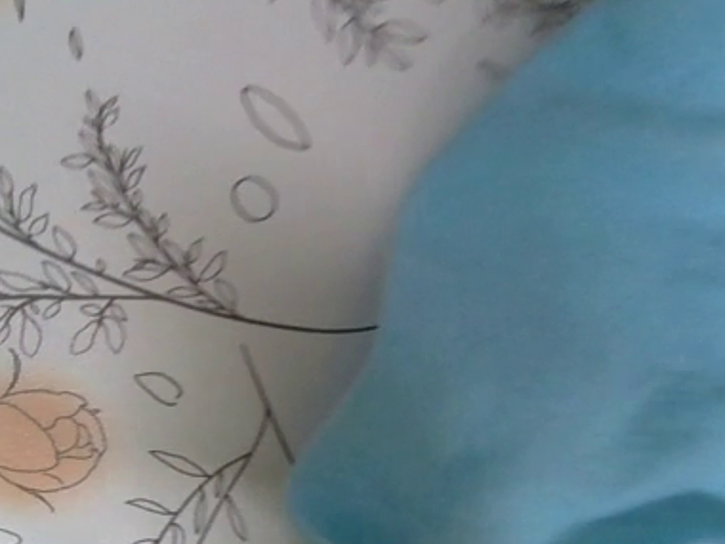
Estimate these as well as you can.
Question: 49 mm: is the surface at (378, 378) farther than that from the camera? Return JSON.
Answer: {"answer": true}

Question: Can you measure the surface at (378, 378) to the surface at (308, 251), in millimeters? Return JSON.
Answer: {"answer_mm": 21}

Question: I want to know how far the surface at (0, 60) is from the camera. Measure in millimeters. Return JSON.
Answer: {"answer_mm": 99}

Question: Between the surface at (413, 130) and the surface at (0, 60), how far is it, in millimeters? Return JSON.
Answer: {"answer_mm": 56}

Question: What distance is the surface at (308, 251) from the camera at, in millimeters? Return JSON.
Answer: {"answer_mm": 107}

Question: Where along the depth axis is the surface at (58, 392), counting from the camera, in millimeters? Return JSON.
Answer: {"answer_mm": 105}

Question: Straight-line distance, the surface at (58, 392) to the surface at (561, 394), in millimeters? Return JSON.
Answer: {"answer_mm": 74}

